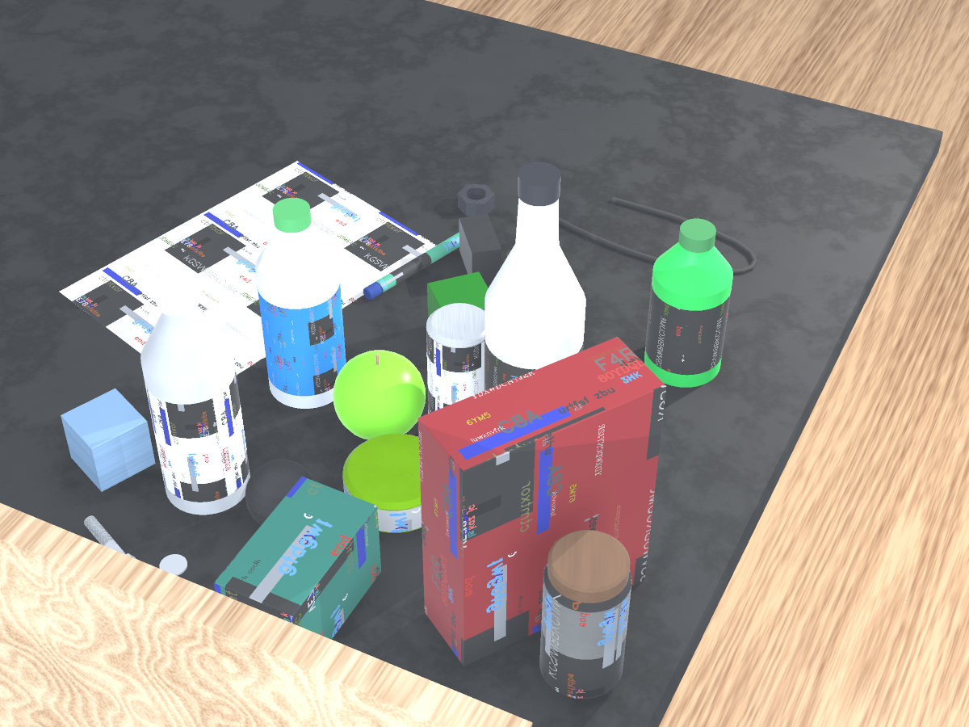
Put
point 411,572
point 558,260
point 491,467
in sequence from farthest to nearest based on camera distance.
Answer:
point 411,572
point 558,260
point 491,467

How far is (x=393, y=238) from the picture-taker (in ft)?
5.039

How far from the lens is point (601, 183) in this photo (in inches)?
63.22

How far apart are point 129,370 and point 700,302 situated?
506 mm

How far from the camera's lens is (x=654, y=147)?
65.14 inches

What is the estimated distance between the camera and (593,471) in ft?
3.583

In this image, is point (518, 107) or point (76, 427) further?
point (518, 107)

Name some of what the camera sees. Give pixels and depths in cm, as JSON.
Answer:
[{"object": "bottle", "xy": [300, 309], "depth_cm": 128.2}, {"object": "box", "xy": [533, 488], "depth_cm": 106.7}]

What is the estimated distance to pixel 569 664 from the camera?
43.42 inches

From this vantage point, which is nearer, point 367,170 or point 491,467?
point 491,467

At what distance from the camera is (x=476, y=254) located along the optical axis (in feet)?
4.785

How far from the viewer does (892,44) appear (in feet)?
9.832

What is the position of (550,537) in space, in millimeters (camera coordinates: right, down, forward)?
(47, 124, 1113)

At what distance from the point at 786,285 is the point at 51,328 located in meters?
0.687

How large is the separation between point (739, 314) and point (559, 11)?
5.759 ft

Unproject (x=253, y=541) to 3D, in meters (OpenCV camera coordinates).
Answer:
(-0.168, 0.130, 1.142)

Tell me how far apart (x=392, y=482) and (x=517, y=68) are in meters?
0.687

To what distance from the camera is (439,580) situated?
1.133 m
